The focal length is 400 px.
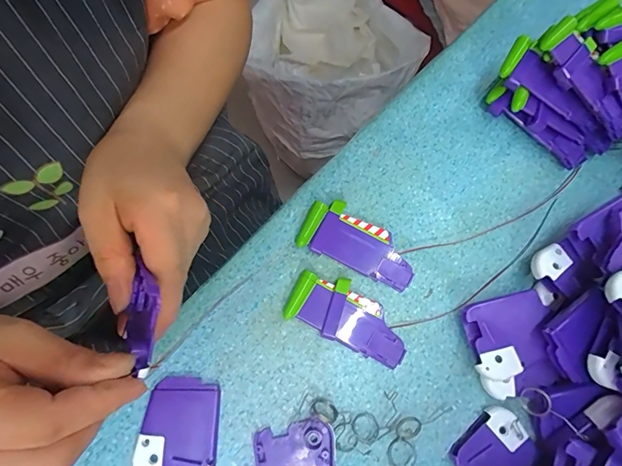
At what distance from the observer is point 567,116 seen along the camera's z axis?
31.8 cm

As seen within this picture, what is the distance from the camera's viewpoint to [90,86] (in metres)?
0.241

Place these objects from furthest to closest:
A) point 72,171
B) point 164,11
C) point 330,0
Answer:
point 330,0 → point 164,11 → point 72,171

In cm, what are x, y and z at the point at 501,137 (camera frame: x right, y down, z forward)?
(16.1, -8.1, 34.1)

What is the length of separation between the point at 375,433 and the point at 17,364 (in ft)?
0.707

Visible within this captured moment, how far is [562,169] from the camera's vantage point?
0.334 meters

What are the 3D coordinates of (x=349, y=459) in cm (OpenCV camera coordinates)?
(2.6, 15.3, 27.1)

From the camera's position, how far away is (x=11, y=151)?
233 millimetres

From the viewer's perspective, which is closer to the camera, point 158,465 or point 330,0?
point 158,465

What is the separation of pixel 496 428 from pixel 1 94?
35.8 centimetres

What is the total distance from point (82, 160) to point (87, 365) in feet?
0.446

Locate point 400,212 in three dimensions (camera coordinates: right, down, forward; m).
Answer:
(0.072, -0.016, 0.320)

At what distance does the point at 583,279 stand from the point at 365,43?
68.4 cm

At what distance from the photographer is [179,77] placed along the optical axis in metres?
0.299

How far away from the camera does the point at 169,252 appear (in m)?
0.210

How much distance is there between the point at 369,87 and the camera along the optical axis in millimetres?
717

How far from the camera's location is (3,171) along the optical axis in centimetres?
23.7

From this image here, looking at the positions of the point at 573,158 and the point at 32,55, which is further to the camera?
the point at 573,158

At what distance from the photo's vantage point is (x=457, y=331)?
296mm

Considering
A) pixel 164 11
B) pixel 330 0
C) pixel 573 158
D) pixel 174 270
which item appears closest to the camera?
pixel 174 270

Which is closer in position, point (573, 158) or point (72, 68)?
point (72, 68)

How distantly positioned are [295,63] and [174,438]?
699 mm

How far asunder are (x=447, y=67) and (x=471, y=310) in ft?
0.711
